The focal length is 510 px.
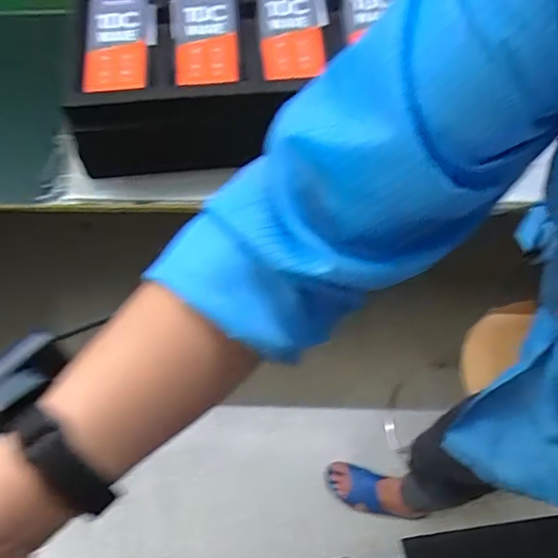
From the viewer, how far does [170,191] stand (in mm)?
793

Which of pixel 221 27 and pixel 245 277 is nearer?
pixel 245 277

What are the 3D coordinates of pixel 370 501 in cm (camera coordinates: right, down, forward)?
(21.5, 52.5, 118.5)

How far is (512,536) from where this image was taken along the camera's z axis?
0.653 m

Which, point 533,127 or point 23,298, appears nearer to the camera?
point 533,127

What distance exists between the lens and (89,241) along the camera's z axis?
1.667 meters

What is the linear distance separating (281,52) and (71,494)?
2.006ft

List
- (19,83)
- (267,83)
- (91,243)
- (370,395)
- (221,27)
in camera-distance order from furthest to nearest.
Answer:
1. (91,243)
2. (370,395)
3. (19,83)
4. (221,27)
5. (267,83)

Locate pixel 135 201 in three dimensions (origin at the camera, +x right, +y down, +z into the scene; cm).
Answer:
(-22.4, -11.9, 79.2)

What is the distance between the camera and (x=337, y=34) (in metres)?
0.713

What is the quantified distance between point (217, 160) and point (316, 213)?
0.556 m

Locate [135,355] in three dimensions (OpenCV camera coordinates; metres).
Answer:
(-0.075, 0.040, 0.260)

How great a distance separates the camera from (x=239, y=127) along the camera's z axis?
0.741 m

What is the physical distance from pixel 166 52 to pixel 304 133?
1.799ft

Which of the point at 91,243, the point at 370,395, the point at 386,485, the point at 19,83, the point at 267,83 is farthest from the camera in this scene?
the point at 91,243

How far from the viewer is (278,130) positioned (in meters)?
0.284

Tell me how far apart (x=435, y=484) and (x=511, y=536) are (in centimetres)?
20.7

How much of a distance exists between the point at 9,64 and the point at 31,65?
0.041m

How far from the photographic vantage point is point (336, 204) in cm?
27.3

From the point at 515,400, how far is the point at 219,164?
525 mm

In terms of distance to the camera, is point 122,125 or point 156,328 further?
point 122,125

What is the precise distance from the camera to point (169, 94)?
25.87 inches

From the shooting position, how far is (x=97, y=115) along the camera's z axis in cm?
67.8
